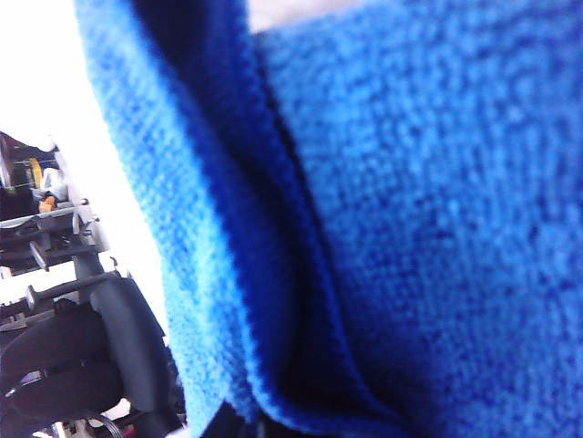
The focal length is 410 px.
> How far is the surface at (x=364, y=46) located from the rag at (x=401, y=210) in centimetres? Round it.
3 cm
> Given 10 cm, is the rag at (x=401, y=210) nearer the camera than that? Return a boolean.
true
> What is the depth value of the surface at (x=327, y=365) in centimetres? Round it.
8 cm
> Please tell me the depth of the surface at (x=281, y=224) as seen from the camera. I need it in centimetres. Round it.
8 cm
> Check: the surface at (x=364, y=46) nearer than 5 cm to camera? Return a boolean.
false
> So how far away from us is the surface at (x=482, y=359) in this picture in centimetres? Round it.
8 cm
